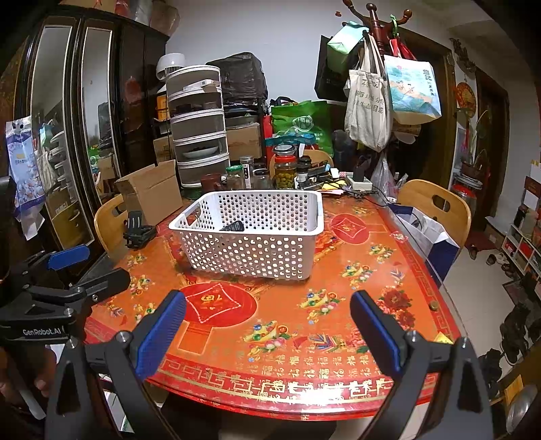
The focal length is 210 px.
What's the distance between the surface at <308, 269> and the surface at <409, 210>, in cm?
62.2 cm
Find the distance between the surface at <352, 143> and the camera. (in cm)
119.9 cm
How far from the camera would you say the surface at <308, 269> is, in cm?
38.8 cm
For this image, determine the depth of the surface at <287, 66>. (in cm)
119.4 cm
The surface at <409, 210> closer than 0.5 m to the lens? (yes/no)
no
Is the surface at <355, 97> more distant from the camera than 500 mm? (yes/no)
yes
